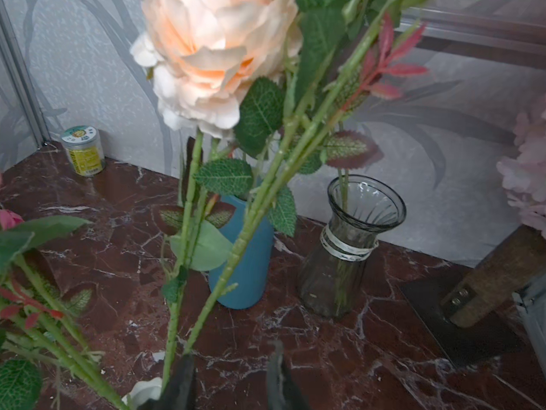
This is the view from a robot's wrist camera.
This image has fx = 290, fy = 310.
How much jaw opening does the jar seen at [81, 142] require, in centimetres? 7.6 cm
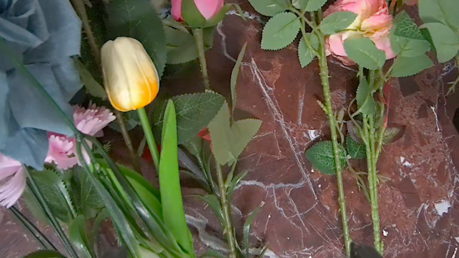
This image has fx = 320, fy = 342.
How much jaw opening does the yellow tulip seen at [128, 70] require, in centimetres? 3.1 cm
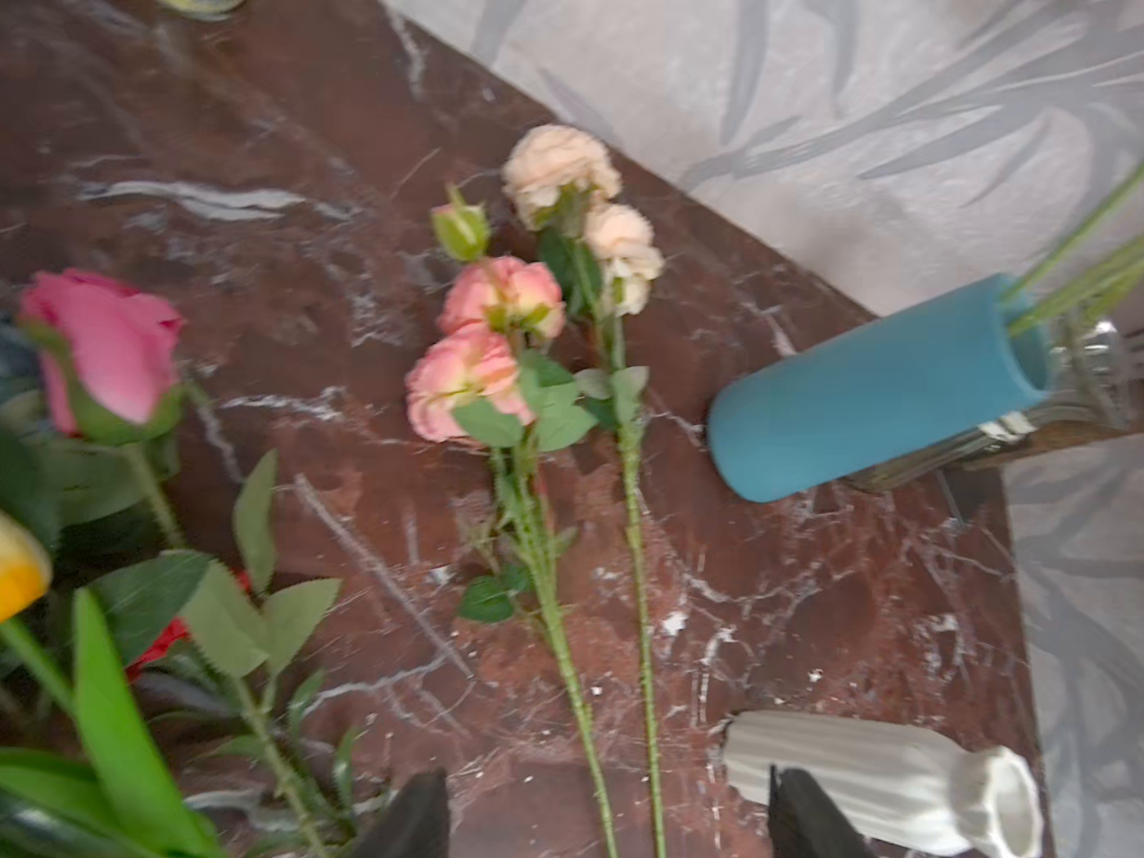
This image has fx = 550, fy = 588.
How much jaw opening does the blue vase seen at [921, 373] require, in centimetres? 8.3 cm
